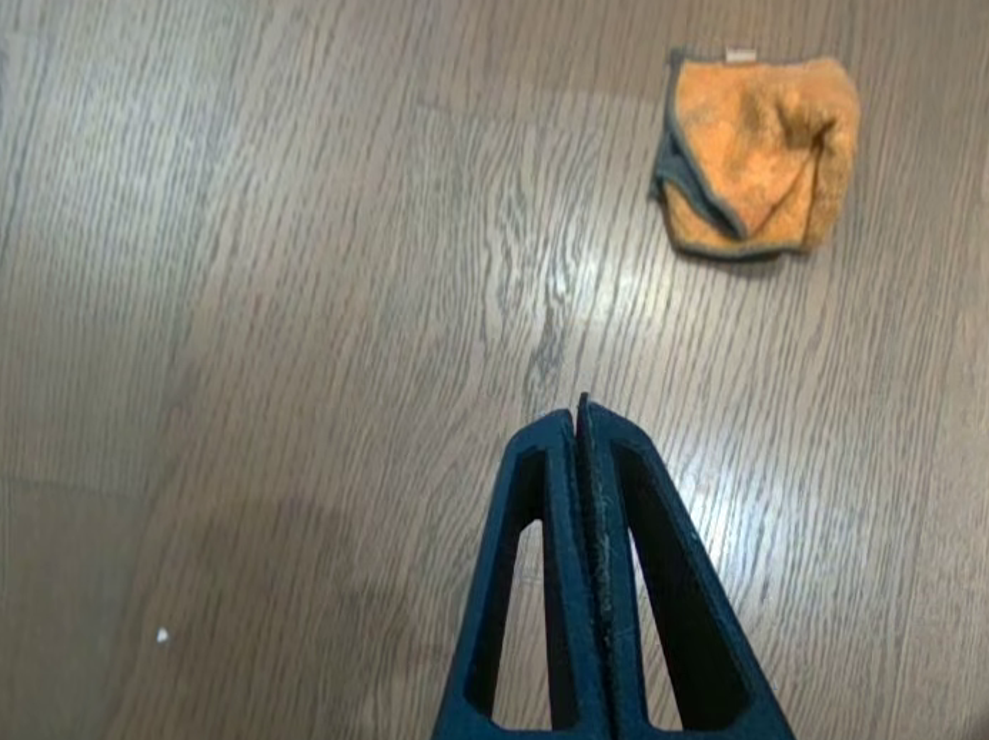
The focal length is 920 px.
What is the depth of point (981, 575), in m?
0.59
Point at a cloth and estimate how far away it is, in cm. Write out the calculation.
Location: (762, 119)
Opposite edges: (657, 157), (854, 159)
Size in pixels = sqrt((854 - 657)**2 + (159 - 157)**2) = 197 px
Actual size ~ 12.5 cm
Distance from the camera = focal length * actual size / size in pixels = 920 * 12.5 / 197 = 58.4 cm
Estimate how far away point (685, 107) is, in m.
0.61
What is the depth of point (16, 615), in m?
0.60
